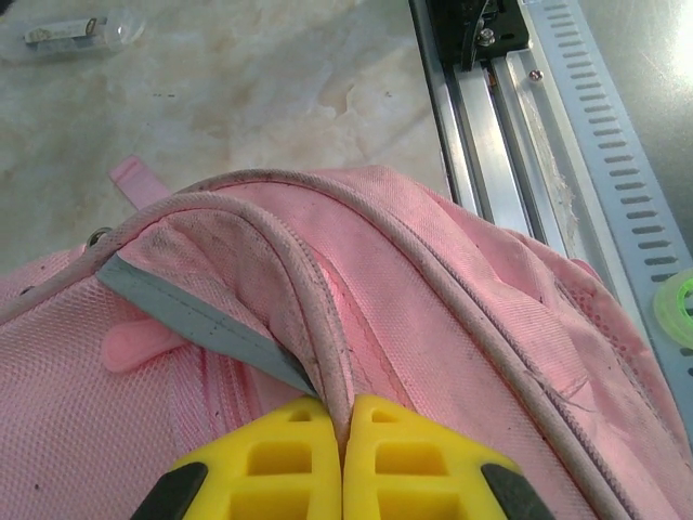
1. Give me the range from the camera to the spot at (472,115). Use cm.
It's about 31.8 centimeters away.
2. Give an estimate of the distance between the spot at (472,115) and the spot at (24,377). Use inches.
Around 12.2 inches, point to point.
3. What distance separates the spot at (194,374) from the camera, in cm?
It's 11.9 centimeters away.
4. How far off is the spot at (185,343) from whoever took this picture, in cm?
Approximately 11.9 centimeters.
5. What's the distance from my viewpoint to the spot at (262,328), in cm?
I'd say 10.3 centimeters.
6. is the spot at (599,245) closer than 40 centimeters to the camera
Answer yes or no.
yes
